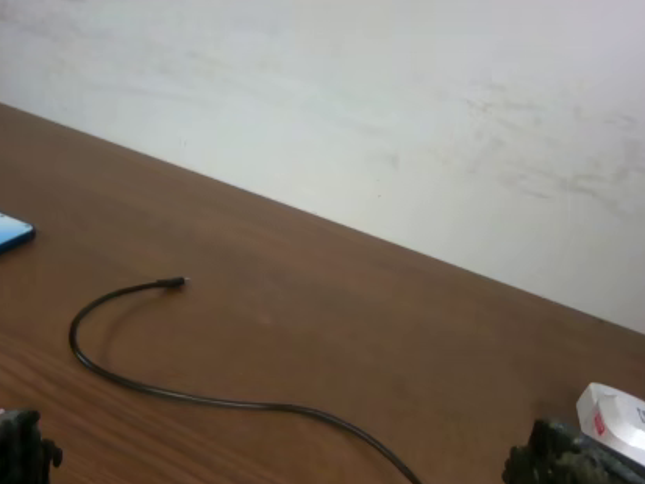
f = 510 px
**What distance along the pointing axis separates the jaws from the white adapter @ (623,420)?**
0.183 m forward.

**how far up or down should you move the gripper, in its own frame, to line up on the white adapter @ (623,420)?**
Shift 0.165 m down.

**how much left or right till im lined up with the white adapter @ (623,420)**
Best guess: 0.219 m right.

